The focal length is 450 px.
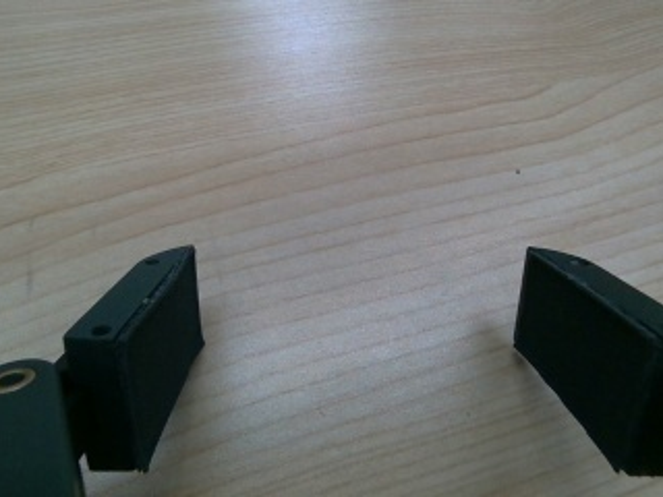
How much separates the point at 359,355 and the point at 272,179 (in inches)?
2.16

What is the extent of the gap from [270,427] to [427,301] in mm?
47

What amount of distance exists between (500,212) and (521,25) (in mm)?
87

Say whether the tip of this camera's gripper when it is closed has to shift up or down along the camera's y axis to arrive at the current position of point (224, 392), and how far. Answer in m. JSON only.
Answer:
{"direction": "down", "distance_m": 0.025}

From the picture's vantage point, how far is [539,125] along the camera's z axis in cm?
14.1

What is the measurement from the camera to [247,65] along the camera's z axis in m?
0.15

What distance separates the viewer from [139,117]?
135 millimetres

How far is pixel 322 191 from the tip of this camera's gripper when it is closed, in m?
0.03

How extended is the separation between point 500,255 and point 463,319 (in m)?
0.02

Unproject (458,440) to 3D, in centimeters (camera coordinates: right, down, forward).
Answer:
(2.7, 4.0, 9.5)

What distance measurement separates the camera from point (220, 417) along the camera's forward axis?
0.310 ft

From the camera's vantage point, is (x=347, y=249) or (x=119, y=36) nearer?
(x=347, y=249)

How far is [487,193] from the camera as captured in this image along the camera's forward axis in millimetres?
127

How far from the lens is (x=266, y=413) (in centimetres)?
9.6

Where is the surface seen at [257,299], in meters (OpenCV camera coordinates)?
(-0.018, 0.012, 0.108)

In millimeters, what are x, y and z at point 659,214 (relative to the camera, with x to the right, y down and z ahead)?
(91, -9, 127)

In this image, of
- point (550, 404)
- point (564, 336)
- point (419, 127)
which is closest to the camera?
point (564, 336)

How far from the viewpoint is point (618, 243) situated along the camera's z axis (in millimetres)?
121

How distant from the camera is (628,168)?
134 mm

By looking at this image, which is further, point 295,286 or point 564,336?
point 295,286

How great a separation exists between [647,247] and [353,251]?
0.08 meters

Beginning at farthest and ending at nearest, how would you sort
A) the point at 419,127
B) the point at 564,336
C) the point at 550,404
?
1. the point at 419,127
2. the point at 550,404
3. the point at 564,336

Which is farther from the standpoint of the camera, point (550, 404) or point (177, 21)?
point (177, 21)

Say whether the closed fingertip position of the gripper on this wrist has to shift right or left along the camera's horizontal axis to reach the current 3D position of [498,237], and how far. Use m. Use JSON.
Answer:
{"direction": "right", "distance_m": 0.037}

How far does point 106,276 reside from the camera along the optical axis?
109 millimetres

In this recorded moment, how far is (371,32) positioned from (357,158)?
5.9 cm

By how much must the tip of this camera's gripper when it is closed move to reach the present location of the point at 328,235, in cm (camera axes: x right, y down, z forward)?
(-0.8, -1.0, 0.5)
